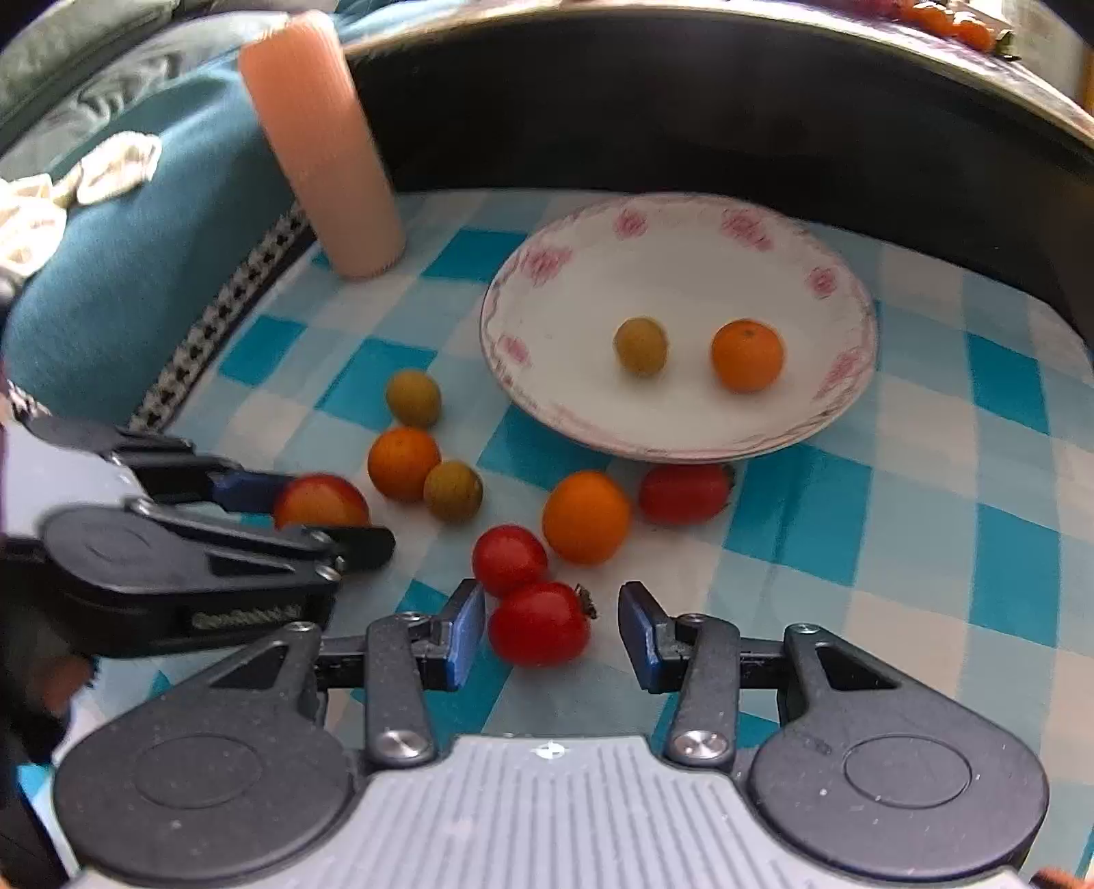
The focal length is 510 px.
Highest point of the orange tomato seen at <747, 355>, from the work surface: 3 cm
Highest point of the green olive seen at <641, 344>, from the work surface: 3 cm
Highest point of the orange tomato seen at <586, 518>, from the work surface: 3 cm
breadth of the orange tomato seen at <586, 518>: 3 cm
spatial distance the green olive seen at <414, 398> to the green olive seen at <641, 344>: 11 cm
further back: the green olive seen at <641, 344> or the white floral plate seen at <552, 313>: the white floral plate
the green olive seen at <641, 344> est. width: 2 cm
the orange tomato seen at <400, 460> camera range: 21 cm
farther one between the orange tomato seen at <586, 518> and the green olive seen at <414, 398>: the green olive
